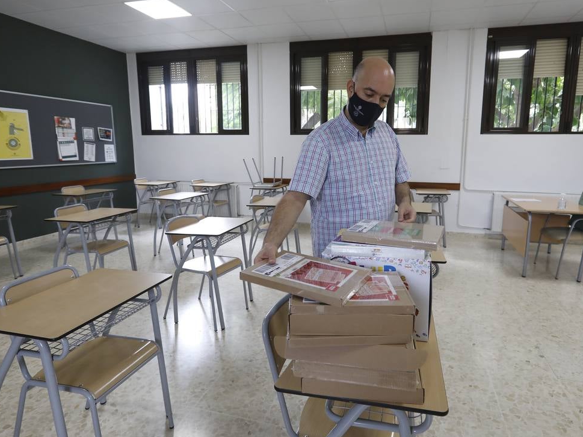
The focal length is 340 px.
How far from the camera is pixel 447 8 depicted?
13.7 feet

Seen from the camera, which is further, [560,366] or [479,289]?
[479,289]

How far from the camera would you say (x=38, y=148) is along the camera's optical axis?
5.29m

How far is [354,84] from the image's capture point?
1.50 meters

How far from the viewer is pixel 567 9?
160 inches

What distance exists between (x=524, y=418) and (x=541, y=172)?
4.44m

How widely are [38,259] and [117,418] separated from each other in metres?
3.61

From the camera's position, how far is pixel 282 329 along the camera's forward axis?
1.23m

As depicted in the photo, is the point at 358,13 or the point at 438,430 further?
the point at 358,13

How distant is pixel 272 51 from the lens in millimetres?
5943

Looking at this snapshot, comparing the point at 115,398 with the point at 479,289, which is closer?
the point at 115,398

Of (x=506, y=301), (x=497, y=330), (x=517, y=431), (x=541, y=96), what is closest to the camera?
(x=517, y=431)

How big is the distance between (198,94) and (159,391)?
5750 millimetres

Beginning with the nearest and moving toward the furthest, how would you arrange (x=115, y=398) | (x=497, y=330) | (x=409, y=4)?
(x=115, y=398), (x=497, y=330), (x=409, y=4)

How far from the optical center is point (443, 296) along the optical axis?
10.5 ft

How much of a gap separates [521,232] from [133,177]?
6877 mm

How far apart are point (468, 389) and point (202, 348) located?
172 centimetres

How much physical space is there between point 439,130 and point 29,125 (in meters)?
6.15

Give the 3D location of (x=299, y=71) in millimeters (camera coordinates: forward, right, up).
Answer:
(5939, 165, 2601)

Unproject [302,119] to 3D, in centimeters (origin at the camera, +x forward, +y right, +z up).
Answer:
(611, 22, 179)

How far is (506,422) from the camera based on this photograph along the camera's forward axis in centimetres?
173

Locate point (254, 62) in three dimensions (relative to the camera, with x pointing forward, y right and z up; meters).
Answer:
(6.08, -0.65, 2.81)

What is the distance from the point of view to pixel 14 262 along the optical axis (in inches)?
173
